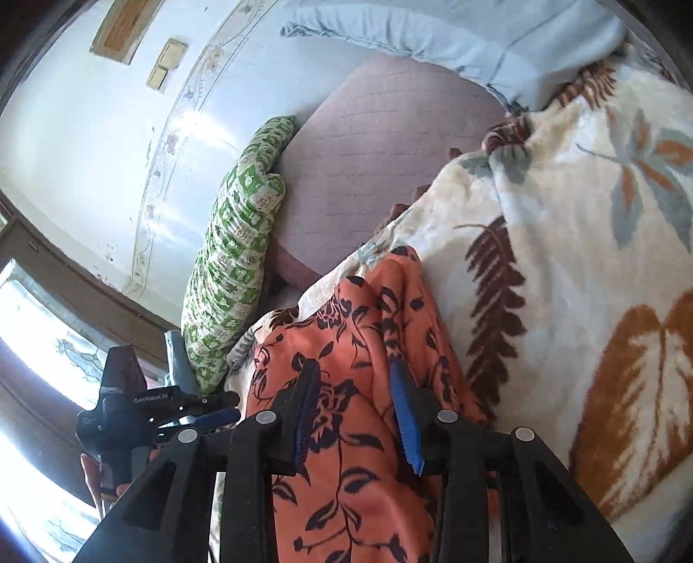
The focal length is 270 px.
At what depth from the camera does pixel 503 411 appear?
143mm

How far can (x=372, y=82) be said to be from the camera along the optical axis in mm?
321

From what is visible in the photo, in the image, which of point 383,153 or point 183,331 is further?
point 183,331

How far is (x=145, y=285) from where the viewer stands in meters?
1.052

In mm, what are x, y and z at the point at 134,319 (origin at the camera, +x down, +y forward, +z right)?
(110, 1000, -1073)

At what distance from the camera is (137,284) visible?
1050 millimetres

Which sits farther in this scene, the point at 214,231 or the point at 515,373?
the point at 214,231

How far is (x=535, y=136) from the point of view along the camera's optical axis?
0.635 feet

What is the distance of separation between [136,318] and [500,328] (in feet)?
4.743

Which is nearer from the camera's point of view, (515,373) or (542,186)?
(515,373)

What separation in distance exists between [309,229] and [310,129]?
0.187 metres

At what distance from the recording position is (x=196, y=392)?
1.863 ft

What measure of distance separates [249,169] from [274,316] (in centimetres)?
26.3

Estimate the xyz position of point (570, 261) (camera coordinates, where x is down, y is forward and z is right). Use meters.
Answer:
(-0.026, 0.145, 0.158)

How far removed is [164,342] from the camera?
3.529 feet

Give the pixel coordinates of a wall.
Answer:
(108, 151)

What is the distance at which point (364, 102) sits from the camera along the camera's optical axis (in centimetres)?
33.9
